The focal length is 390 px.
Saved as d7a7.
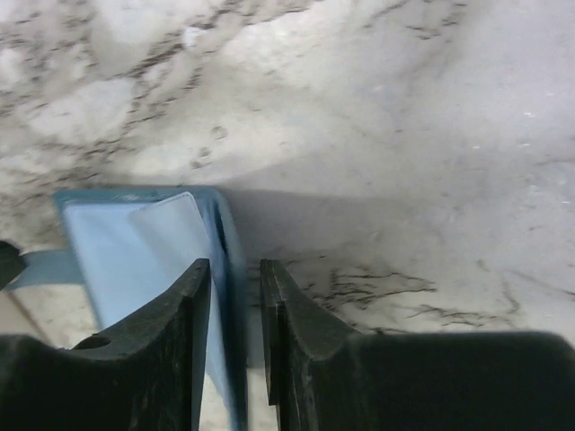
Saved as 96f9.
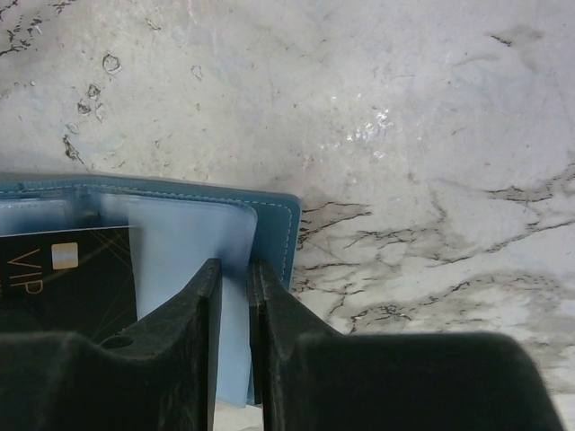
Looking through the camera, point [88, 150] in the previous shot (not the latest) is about 184 millimeters away.
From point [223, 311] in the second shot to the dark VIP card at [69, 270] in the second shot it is 60 millimeters.
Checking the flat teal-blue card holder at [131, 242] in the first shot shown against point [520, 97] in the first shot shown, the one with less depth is point [520, 97] in the first shot shown.
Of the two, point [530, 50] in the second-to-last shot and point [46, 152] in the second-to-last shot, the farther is point [46, 152] in the second-to-last shot.
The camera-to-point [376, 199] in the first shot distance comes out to 143 millimeters.
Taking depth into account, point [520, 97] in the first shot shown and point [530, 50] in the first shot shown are 12 millimeters apart.
